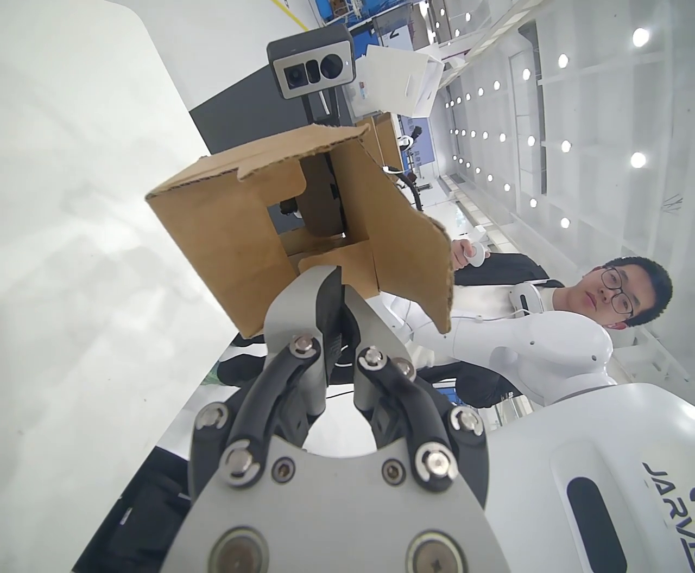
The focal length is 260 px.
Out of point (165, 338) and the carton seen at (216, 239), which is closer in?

The carton seen at (216, 239)

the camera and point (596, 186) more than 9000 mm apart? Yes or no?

No

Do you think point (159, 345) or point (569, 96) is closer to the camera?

Point (159, 345)

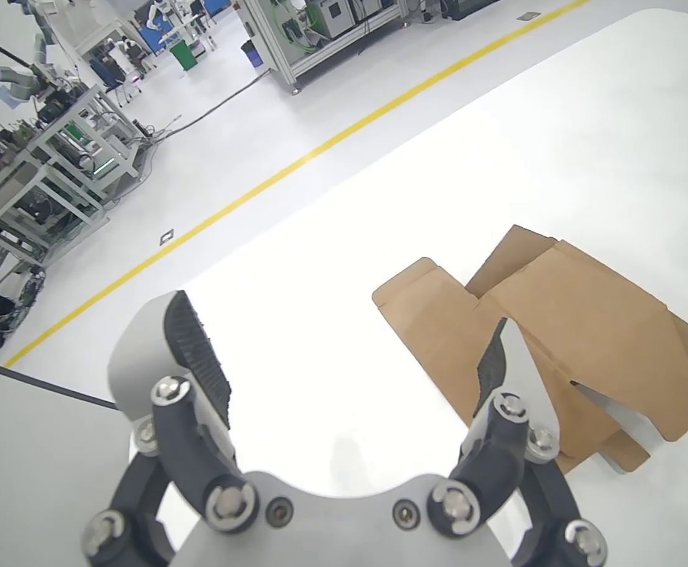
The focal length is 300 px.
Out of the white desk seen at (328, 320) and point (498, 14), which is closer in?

The white desk seen at (328, 320)

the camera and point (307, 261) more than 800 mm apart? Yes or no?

No

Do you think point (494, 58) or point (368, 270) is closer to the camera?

Point (368, 270)

